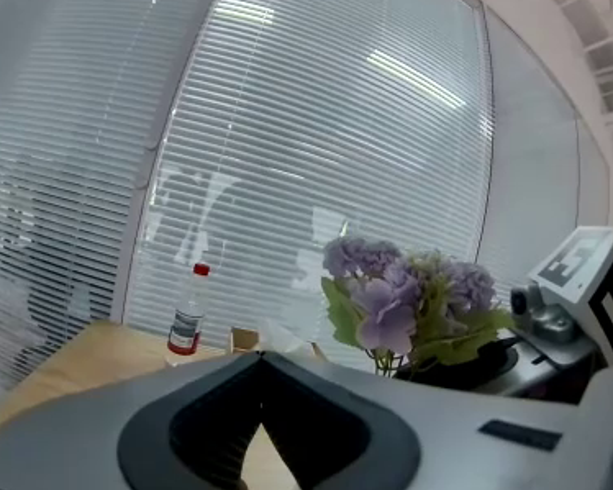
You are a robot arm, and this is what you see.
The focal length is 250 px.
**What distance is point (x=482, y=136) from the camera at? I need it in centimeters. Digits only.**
81.7

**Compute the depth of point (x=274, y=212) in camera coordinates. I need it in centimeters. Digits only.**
61.0

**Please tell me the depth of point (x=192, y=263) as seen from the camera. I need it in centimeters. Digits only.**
55.7

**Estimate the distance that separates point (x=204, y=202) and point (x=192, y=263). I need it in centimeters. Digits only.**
15.2

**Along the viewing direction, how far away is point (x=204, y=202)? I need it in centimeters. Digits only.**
55.2

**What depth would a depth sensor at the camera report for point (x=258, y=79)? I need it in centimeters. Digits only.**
56.1

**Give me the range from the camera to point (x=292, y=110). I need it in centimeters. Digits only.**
59.9

